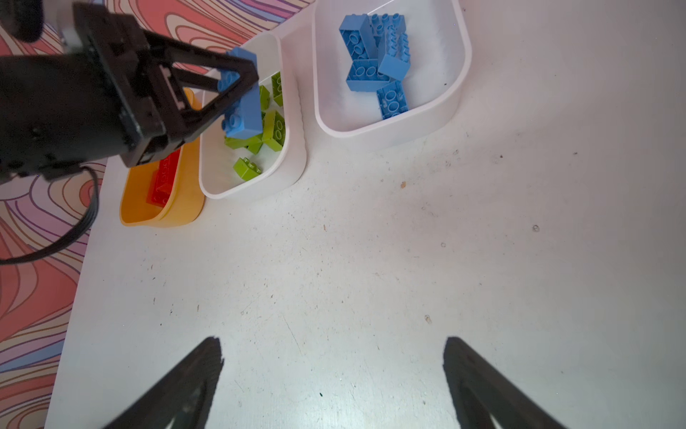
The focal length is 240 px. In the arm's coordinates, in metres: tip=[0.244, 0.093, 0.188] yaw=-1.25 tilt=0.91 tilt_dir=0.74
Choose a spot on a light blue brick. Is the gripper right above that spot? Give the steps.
Light blue brick: at (241, 124)
Where the gripper would land: (407, 320)
Error right in the picture: about -0.102 m
Error up in the picture: about 0.157 m
Picture right, in the arm's axes = (cos(yaw), sin(yaw)) = (cos(-1.25), sin(-1.25)) = (0.315, -0.949)
Picture up, in the arm's axes = (-sin(yaw), cos(yaw)) = (0.949, 0.315)
Move = error right * picture right + error up * picture up = -0.102 * (0.315, -0.949) + 0.157 * (0.949, 0.315) = (0.117, 0.146) m
Goal = tip + move = (0.244, 0.093) + (0.117, 0.146) = (0.361, 0.239) m
Distance to move = sqrt(0.117^2 + 0.146^2) = 0.187 m
Lined up (within 0.02 m)? 0.187 >= 0.02, so no
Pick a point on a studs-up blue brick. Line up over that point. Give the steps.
Studs-up blue brick: at (356, 27)
Where the gripper would land: (407, 320)
Error right in the picture: about -0.015 m
Error up in the picture: about 0.308 m
Picture right, in the arm's axes = (cos(yaw), sin(yaw)) = (cos(-1.25), sin(-1.25)) = (0.315, -0.949)
Picture up, in the arm's axes = (-sin(yaw), cos(yaw)) = (0.949, 0.315)
Move = error right * picture right + error up * picture up = -0.015 * (0.315, -0.949) + 0.308 * (0.949, 0.315) = (0.288, 0.111) m
Goal = tip + move = (0.244, 0.093) + (0.288, 0.111) = (0.532, 0.204) m
Distance to move = sqrt(0.288^2 + 0.111^2) = 0.309 m
Already lined up (within 0.02 m)? 0.309 >= 0.02, so no
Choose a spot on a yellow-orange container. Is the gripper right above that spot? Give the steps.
Yellow-orange container: at (179, 212)
Where the gripper would land: (407, 320)
Error right in the picture: about -0.343 m
Error up in the picture: about 0.151 m
Picture right, in the arm's axes = (cos(yaw), sin(yaw)) = (cos(-1.25), sin(-1.25)) = (0.315, -0.949)
Picture up, in the arm's axes = (-sin(yaw), cos(yaw)) = (0.949, 0.315)
Move = error right * picture right + error up * picture up = -0.343 * (0.315, -0.949) + 0.151 * (0.949, 0.315) = (0.035, 0.373) m
Goal = tip + move = (0.244, 0.093) + (0.035, 0.373) = (0.279, 0.466) m
Distance to move = sqrt(0.035^2 + 0.373^2) = 0.375 m
Lined up (within 0.02 m)? 0.375 >= 0.02, so no
